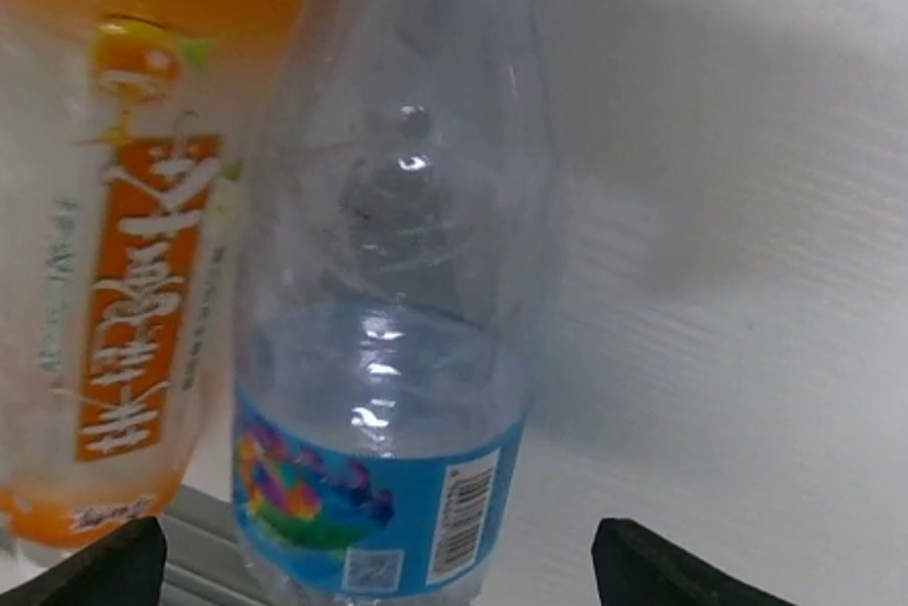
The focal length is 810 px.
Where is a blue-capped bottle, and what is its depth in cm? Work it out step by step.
Location: (401, 250)
Edges: (238, 272), (553, 280)
Span in pixels = √((553 - 238)² + (280 - 272)²) = 315 px
True span ≈ 7.1 cm
Depth = focal length × true span / span in pixels = 810 × 7.1 / 315 = 18.3 cm
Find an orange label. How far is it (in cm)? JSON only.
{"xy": [160, 179], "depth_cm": 14.6}
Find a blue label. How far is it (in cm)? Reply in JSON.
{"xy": [350, 525], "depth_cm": 15.5}
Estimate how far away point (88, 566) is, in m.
0.12
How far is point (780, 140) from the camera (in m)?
0.15
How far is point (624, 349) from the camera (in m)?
0.19
